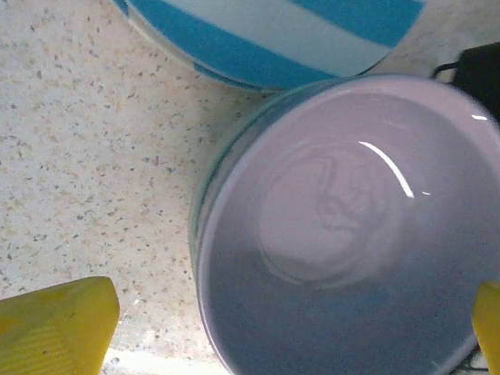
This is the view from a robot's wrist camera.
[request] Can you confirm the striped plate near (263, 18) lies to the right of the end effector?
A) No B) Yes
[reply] A) No
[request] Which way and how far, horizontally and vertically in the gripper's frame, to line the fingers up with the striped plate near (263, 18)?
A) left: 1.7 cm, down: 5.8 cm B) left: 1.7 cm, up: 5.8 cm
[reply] B) left: 1.7 cm, up: 5.8 cm
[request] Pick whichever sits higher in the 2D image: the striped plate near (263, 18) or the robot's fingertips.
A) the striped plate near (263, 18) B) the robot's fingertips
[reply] A) the striped plate near (263, 18)
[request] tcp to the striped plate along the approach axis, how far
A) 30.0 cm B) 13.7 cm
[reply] B) 13.7 cm
